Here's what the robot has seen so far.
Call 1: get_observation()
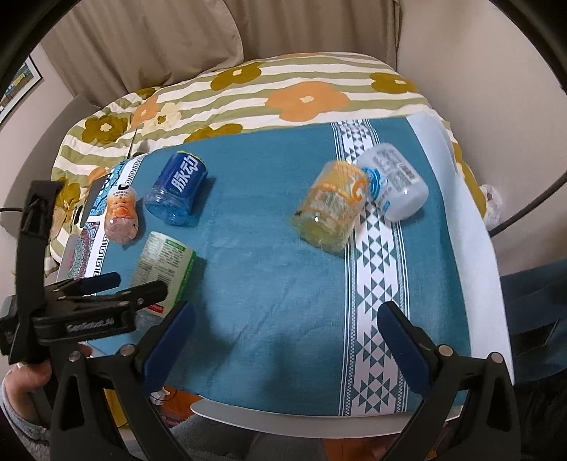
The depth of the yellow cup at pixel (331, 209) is 7.5 inches.
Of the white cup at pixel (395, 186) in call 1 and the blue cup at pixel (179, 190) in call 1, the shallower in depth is the white cup.
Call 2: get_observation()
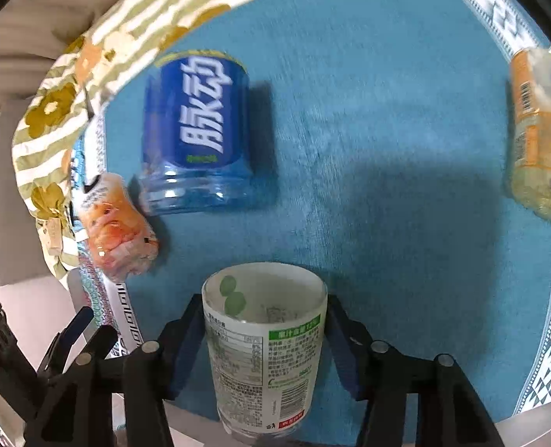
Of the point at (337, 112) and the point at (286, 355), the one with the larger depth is the point at (337, 112).
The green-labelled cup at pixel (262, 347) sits 3.5 inches from the camera.
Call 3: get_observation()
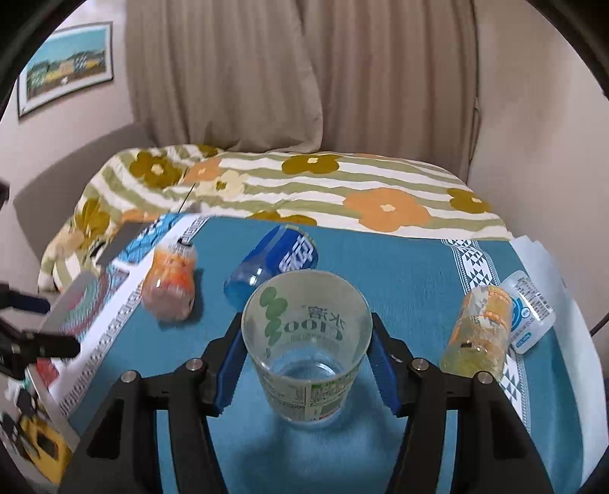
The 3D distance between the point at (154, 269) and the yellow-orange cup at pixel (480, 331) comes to 11.9 inches.
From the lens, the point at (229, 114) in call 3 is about 49.3 inches away.
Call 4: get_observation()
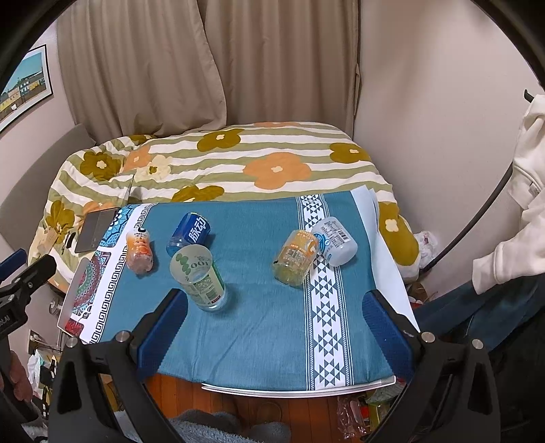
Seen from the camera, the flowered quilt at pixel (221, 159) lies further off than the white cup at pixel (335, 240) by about 24.6 inches.
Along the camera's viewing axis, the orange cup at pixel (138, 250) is 13.4 inches out.
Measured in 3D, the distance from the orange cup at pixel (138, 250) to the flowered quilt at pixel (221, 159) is 29.1 inches.
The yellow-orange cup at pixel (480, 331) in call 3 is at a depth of 5.3 inches.
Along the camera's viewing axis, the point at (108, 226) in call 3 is 28.5 inches out.
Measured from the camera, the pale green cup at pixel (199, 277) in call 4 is 10.3 inches away.
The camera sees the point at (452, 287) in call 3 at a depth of 9.5 inches.
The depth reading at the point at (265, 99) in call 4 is 49.3 inches.
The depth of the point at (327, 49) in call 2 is 4.8 inches.
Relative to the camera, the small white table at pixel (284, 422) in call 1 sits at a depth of 6.1 inches.
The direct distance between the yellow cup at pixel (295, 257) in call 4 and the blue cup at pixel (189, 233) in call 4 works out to 7.7 inches.
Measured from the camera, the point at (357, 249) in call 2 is 5.1 inches away.
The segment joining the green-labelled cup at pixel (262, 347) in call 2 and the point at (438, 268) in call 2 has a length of 4.1 inches.
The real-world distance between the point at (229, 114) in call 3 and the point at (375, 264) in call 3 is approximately 55.7 inches.
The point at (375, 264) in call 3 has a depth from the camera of 11.0 inches.
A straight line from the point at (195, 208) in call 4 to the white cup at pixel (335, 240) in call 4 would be 13.5 inches long.
